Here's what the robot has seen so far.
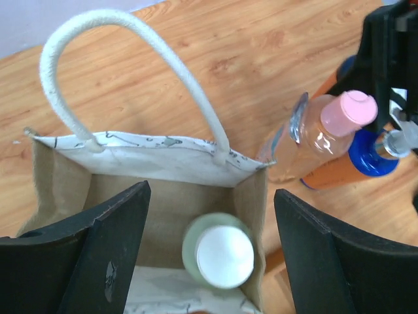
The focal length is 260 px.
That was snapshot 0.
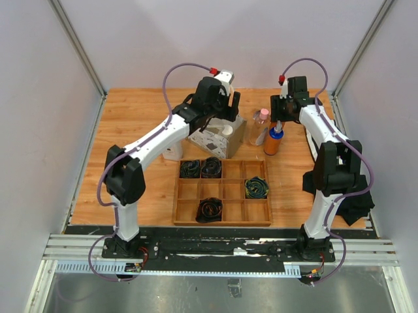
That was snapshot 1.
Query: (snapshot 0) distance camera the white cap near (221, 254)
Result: Roughly 19.9 cm.
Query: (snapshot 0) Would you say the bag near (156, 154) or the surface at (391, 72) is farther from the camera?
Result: Farther: the bag near (156, 154)
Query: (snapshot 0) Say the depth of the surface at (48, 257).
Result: 6.0 cm, roughly.
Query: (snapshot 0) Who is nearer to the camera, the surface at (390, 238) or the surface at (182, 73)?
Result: The nearer one is the surface at (182, 73).
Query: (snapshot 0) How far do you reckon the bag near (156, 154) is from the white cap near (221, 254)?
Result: 11.9 cm
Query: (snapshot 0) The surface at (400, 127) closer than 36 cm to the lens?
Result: yes
